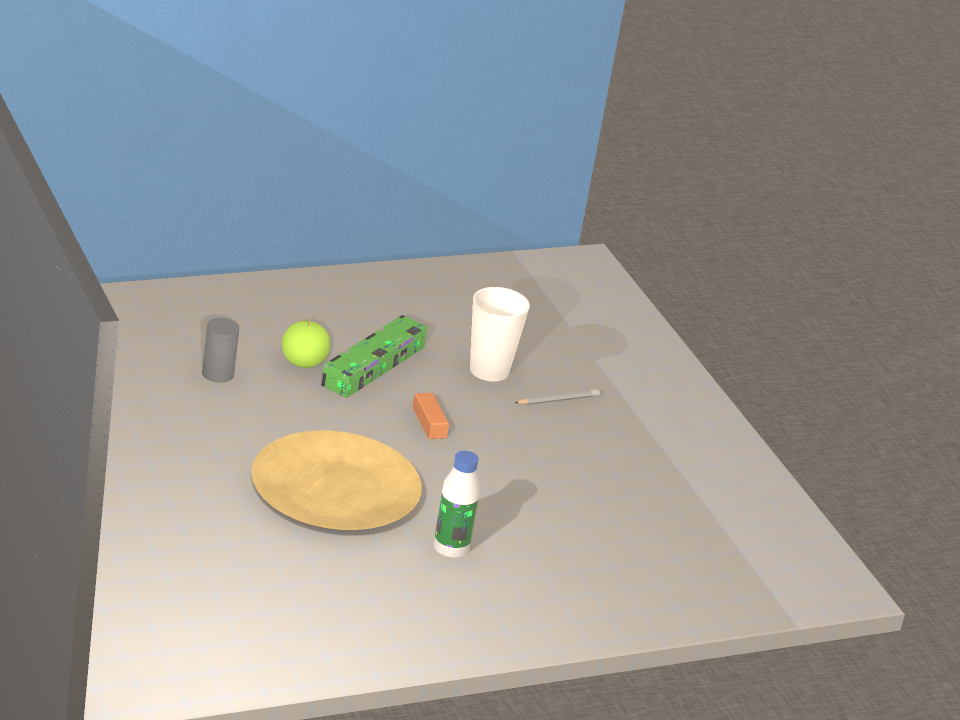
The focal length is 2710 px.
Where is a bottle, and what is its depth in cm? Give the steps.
Pixel: (458, 507)
Opposite edges: (441, 501), (476, 507)
Size in the image = √((476 - 441)² + (507 - 501)²) = 36 px
Actual size ≈ 4.5 cm
Distance = focal length · actual size / size in the image = 2710 · 4.5 / 36 = 338.8 cm
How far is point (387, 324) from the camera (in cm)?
381.5
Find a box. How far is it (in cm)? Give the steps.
Pixel: (373, 356)
Opposite edges: (363, 339), (384, 372)
Size in the image = √((384 - 363)² + (372 - 339)²) = 39 px
Actual size ≈ 5.4 cm
Distance = focal length · actual size / size in the image = 2710 · 5.4 / 39 = 375.2 cm
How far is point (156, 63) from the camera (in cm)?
381.8
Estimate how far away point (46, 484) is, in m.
3.00
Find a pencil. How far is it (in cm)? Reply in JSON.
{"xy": [560, 397], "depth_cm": 377.4}
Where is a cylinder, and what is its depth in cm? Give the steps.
Pixel: (220, 350)
Opposite edges: (217, 381), (224, 318)
Size in the image = √((224 - 217)² + (381 - 318)²) = 63 px
Actual size ≈ 8.6 cm
Distance = focal length · actual size / size in the image = 2710 · 8.6 / 63 = 369.9 cm
